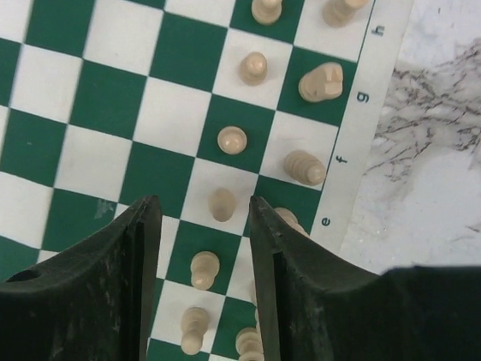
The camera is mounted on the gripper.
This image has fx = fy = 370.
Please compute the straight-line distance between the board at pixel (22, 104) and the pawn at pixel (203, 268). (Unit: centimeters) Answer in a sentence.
They're about 13.8 centimeters apart.
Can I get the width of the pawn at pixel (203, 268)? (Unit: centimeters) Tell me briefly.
roughly 1.5 centimeters
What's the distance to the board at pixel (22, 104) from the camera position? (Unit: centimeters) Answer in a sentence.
The board at pixel (22, 104) sits about 21.0 centimeters away.
